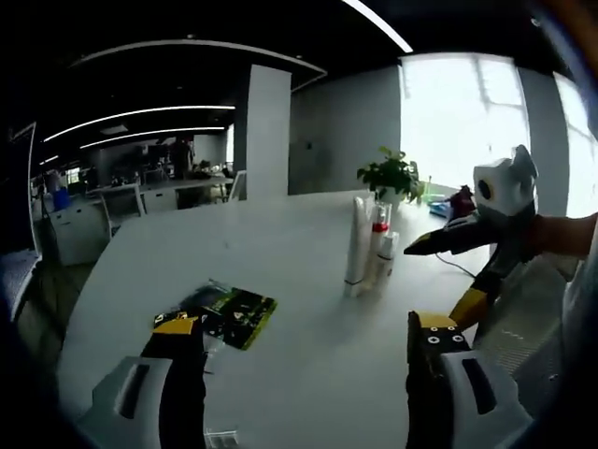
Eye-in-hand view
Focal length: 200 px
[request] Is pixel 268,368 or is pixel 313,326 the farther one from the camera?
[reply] pixel 313,326
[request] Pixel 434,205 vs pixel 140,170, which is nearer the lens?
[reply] pixel 434,205
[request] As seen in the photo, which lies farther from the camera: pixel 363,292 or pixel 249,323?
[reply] pixel 363,292
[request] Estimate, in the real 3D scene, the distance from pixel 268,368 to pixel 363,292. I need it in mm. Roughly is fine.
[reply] 228 millimeters
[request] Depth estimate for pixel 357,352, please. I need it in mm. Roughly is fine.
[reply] 222 millimeters
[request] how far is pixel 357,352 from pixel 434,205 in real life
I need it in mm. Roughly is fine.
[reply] 1103 millimeters
